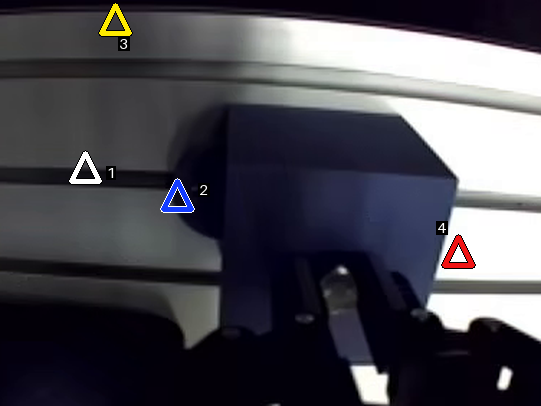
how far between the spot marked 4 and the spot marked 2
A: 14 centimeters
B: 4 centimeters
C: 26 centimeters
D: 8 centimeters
A
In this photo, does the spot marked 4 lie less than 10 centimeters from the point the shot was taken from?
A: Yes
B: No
B
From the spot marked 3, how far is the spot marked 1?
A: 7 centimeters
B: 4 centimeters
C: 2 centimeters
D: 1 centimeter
A
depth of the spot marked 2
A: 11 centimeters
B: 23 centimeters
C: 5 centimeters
B
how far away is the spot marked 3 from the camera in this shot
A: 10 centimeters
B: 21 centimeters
B
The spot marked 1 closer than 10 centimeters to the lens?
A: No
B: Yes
A
